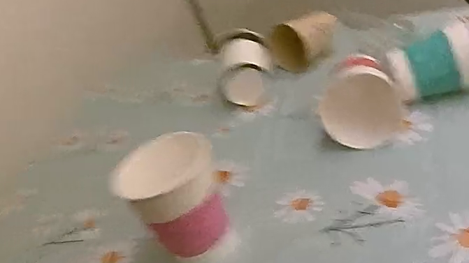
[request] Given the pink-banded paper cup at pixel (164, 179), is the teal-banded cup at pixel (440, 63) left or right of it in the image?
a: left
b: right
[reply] b: right
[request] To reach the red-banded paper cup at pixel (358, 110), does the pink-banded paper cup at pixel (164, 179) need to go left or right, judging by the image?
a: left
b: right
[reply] b: right
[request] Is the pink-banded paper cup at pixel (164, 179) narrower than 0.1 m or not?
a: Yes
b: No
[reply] a: Yes
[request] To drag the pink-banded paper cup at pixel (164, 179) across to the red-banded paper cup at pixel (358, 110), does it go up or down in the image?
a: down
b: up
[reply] b: up
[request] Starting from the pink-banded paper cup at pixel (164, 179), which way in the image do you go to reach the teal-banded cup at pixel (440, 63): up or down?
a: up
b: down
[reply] a: up
